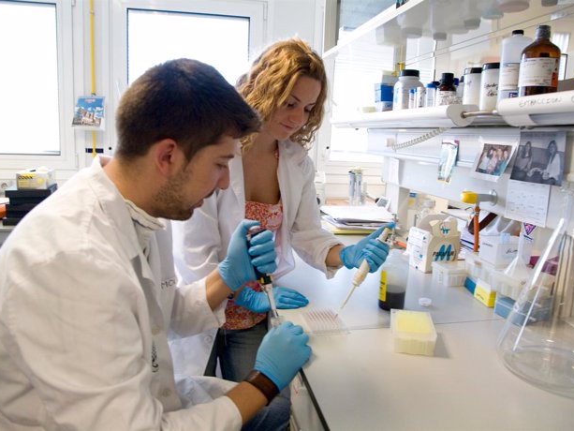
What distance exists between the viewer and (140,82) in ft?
2.61

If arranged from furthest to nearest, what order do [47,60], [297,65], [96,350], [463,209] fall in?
[47,60], [463,209], [297,65], [96,350]

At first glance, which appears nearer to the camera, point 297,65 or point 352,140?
point 297,65

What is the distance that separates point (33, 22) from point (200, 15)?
1.10 meters

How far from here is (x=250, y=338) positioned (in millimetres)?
1447

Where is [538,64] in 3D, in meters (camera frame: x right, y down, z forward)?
(0.53, -0.32, 0.93)

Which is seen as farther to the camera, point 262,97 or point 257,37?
point 257,37

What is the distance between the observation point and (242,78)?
4.95ft

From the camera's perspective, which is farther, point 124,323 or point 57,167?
point 57,167

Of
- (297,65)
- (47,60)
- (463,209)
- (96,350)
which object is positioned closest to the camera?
(96,350)

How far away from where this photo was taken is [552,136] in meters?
1.12

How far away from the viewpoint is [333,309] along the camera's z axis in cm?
119

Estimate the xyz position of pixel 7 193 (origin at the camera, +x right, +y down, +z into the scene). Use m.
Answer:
(-1.30, -0.10, 2.10)

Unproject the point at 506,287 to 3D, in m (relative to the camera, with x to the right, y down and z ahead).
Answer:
(0.58, 0.19, 1.17)

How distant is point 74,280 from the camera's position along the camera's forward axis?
66cm

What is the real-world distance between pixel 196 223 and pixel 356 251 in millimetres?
502

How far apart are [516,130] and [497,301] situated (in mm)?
484

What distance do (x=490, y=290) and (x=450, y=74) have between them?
64cm

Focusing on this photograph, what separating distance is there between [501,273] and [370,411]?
67cm

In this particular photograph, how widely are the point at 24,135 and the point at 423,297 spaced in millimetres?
3011

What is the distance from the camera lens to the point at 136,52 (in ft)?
10.2

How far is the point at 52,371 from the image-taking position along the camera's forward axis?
25.0 inches

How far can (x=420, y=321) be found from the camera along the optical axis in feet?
3.35
